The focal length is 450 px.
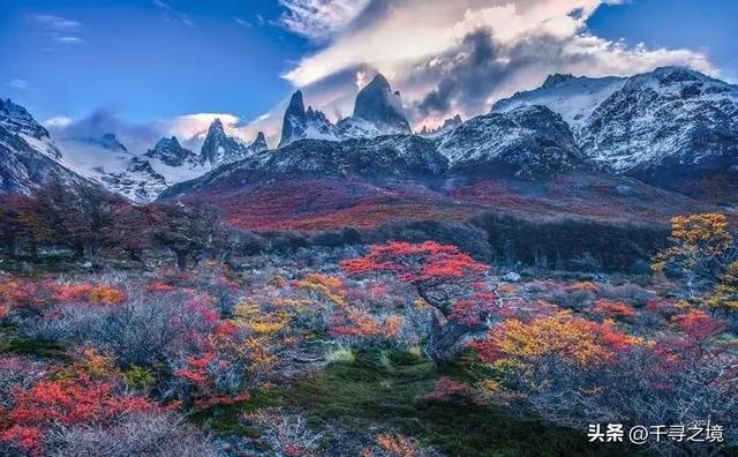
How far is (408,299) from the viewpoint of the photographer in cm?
2175

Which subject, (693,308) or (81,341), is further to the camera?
(693,308)

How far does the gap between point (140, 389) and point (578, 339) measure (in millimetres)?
9268

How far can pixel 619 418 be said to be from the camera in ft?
26.3

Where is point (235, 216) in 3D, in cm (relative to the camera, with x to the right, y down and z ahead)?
(-2107, -192, 7106)

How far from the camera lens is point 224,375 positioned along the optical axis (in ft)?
31.5

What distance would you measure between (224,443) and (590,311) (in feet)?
68.4

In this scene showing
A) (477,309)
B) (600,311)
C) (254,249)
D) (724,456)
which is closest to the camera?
(724,456)

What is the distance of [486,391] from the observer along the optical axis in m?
9.79

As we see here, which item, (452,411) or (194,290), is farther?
(194,290)

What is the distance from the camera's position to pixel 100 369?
28.0ft

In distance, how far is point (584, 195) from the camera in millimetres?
79562

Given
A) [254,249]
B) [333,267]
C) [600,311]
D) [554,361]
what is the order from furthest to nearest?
[254,249] > [333,267] > [600,311] > [554,361]

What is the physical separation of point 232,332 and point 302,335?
4393 mm

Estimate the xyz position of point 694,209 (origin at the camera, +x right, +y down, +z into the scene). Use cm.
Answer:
(5103, -298, 7038)

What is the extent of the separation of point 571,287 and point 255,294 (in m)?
20.6

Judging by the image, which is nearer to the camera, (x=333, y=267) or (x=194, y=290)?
(x=194, y=290)

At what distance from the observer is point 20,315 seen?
13805 mm

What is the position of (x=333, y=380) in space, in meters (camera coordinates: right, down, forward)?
(-0.93, 3.99, 11.83)

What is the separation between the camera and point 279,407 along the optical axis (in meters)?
9.05

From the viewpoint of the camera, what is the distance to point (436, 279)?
13508mm

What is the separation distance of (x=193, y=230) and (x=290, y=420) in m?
23.0

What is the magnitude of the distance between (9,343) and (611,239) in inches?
1914
